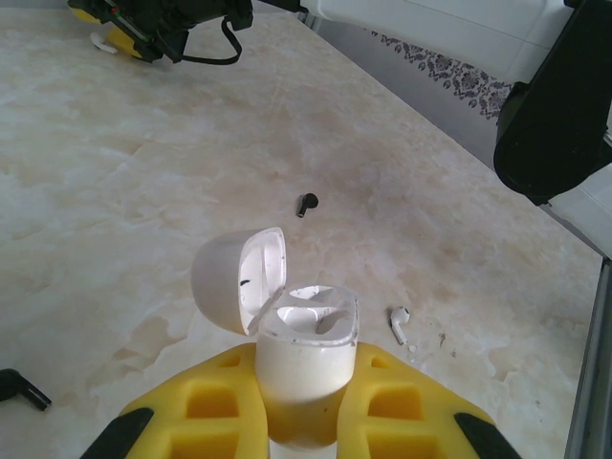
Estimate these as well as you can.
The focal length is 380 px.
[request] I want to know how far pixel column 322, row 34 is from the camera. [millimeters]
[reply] 805
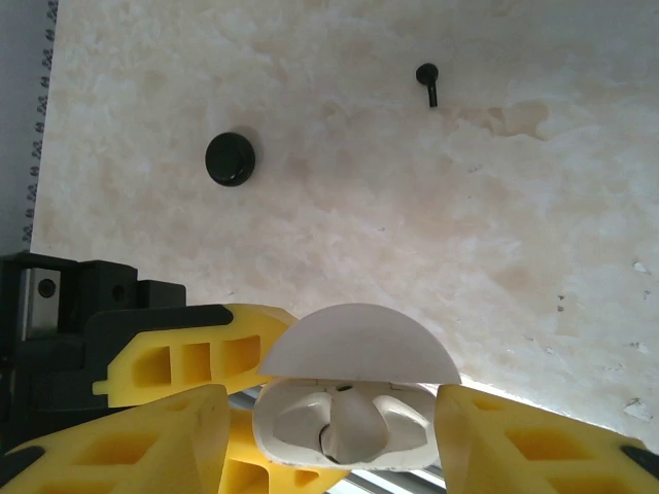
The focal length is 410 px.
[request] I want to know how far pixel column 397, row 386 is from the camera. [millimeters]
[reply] 98
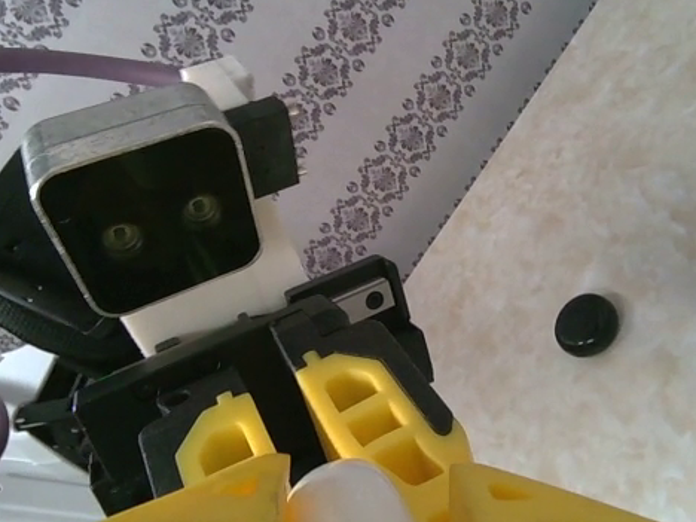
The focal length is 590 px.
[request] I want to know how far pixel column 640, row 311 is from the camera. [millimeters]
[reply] 406
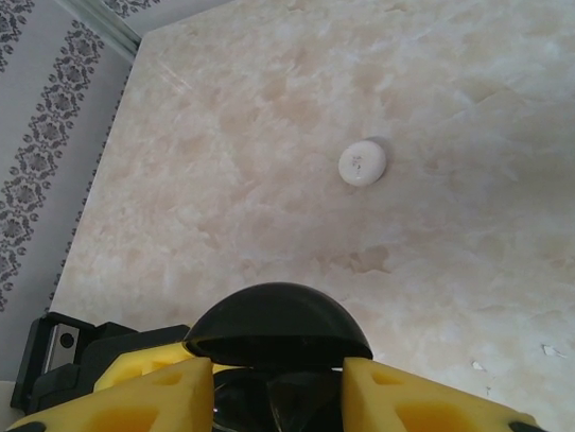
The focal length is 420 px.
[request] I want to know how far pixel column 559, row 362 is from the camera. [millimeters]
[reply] 306
